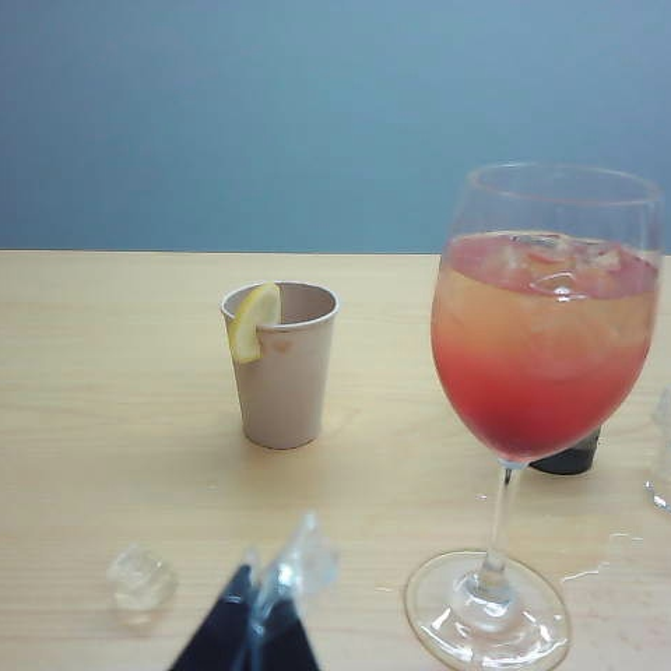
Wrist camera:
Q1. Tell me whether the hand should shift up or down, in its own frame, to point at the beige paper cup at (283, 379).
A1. down

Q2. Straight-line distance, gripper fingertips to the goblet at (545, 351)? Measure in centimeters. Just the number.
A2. 14.1

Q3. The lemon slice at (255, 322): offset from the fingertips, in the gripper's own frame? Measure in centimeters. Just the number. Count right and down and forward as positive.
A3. (-3.1, 9.1, 26.0)

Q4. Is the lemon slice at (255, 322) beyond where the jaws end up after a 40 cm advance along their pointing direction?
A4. No.

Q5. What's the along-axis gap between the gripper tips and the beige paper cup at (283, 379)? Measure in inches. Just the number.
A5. 10.3

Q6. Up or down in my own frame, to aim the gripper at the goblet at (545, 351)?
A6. down

